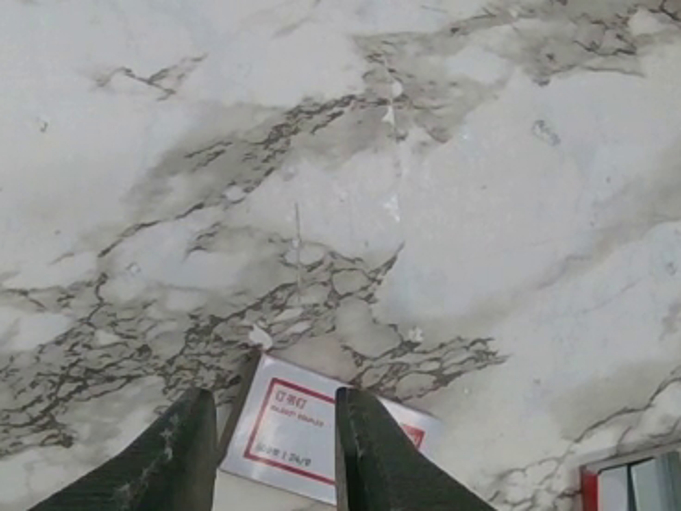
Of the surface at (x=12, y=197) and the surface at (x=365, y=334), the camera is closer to the surface at (x=12, y=197).
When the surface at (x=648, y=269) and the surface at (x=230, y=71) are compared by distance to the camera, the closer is the surface at (x=230, y=71).
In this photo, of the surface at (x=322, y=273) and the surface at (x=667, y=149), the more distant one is the surface at (x=667, y=149).
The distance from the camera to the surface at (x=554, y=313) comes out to 29.9 cm.
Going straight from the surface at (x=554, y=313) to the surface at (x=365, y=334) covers 7.6 cm.
